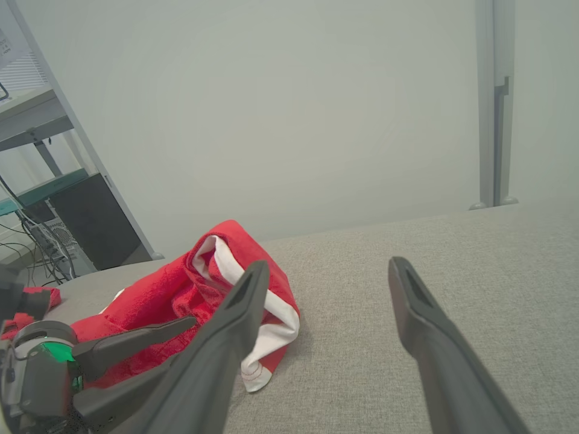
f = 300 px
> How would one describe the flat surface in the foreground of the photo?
A plain greyish surface
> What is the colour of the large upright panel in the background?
White
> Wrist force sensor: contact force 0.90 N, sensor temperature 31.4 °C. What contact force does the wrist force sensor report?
0.90 N
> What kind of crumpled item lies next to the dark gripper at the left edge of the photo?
Cloth
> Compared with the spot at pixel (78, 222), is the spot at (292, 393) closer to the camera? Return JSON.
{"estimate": true}
